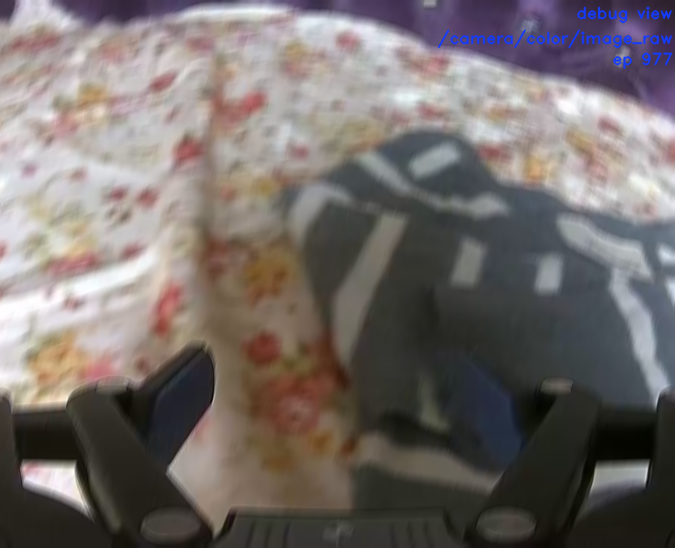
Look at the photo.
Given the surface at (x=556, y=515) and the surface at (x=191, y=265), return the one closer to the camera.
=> surface at (x=556, y=515)
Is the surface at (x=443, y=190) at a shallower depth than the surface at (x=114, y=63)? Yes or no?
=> Yes
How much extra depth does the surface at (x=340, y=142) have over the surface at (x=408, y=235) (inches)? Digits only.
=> 3.2
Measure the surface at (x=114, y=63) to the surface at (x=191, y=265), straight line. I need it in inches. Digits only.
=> 9.6
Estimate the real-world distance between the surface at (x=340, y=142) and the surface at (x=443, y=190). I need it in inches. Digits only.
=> 3.1
